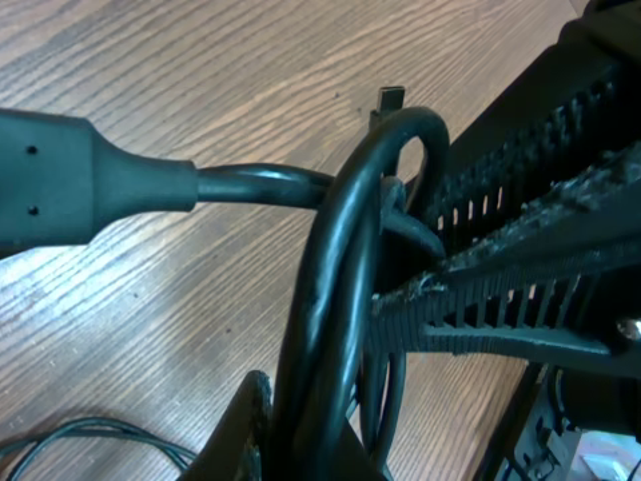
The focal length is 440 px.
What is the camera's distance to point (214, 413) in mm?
276

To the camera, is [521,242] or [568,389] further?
[568,389]

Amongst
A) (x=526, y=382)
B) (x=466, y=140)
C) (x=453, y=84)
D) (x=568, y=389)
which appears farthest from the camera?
(x=453, y=84)

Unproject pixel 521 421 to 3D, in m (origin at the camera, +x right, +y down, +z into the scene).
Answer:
(0.179, 0.162, 0.398)

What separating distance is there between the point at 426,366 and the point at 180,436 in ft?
0.704

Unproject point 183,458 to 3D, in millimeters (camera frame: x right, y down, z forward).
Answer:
(-84, 134, 260)

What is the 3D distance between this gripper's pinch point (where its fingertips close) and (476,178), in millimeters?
68

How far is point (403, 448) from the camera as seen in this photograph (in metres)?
0.351

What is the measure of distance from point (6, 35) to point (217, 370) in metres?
0.250

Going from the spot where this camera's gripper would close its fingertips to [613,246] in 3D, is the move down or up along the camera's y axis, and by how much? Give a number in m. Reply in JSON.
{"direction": "up", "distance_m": 0.033}

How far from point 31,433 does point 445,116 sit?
44.9cm

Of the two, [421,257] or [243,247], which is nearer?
[421,257]

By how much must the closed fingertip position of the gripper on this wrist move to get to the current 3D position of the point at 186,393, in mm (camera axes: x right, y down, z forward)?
(-78, 63, 174)

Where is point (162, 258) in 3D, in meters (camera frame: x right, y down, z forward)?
(-0.104, 0.012, 0.278)

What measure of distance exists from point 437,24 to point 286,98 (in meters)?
0.250

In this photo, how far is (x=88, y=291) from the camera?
9.86 inches

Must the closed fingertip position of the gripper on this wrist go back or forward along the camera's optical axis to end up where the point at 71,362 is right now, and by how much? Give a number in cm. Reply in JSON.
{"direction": "forward", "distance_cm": 14.3}

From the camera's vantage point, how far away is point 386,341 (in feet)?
0.357

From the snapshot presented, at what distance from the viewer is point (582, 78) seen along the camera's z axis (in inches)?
3.98

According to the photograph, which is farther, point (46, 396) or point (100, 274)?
point (100, 274)

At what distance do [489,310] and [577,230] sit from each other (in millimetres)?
31

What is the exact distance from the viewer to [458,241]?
0.116 m

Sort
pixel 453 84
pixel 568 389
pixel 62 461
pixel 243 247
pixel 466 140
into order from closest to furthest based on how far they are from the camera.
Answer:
pixel 466 140
pixel 62 461
pixel 243 247
pixel 568 389
pixel 453 84

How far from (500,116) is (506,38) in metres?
0.564

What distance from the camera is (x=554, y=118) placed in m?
0.103

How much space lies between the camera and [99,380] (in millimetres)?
244

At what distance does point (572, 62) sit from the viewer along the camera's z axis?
4.11 inches
